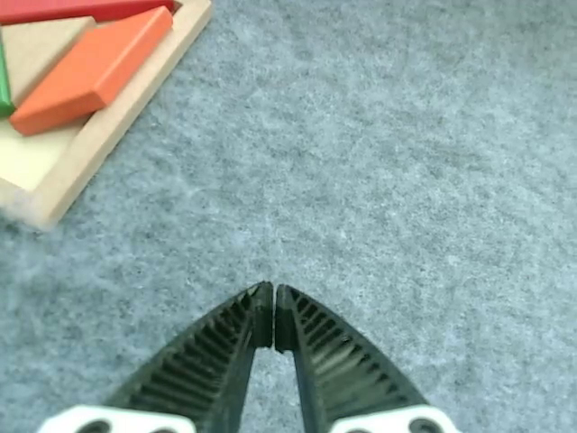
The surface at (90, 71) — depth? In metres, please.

0.155

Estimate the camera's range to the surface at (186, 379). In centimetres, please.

8.6

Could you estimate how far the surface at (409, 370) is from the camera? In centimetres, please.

15.4

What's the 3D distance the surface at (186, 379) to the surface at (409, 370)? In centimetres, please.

9.7

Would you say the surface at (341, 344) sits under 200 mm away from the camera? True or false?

true

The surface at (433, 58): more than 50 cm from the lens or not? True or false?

false

